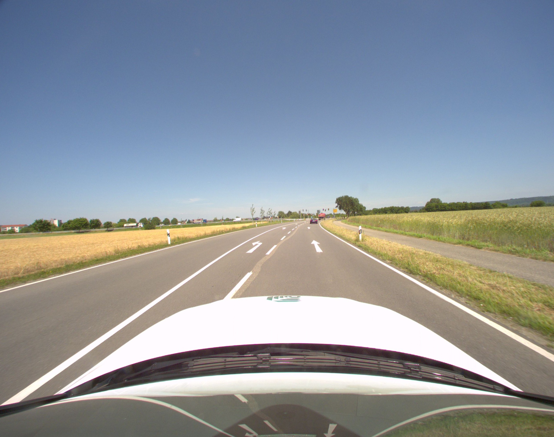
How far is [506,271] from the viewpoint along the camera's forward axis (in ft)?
17.1

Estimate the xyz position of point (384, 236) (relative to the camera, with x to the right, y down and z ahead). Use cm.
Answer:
(781, 142, 1557)

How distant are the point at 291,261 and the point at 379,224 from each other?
23.1m

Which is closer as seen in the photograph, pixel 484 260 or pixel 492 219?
pixel 484 260

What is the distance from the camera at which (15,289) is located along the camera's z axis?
15.7 ft

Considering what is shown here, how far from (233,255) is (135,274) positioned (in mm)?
3360

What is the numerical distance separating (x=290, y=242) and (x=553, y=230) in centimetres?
1111

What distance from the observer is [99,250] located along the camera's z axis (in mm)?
16599

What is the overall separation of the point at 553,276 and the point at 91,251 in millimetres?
23824

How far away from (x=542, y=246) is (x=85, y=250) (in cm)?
2777

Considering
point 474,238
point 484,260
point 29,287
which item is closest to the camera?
point 29,287

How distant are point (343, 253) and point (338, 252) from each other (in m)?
0.24

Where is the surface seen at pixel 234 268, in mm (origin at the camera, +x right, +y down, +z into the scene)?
(-1406, 1529, 6312)

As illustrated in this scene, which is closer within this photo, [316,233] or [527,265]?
[527,265]

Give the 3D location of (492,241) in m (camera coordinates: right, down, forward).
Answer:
(10.81, 1.23, 10.60)

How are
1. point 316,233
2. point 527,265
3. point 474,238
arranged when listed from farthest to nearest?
point 316,233 → point 474,238 → point 527,265

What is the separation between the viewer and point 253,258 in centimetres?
777

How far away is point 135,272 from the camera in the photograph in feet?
19.7

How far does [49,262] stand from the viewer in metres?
13.1

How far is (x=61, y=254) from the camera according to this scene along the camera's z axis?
48.8 feet

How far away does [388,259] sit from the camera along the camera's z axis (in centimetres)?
720

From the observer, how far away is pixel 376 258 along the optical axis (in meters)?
7.40
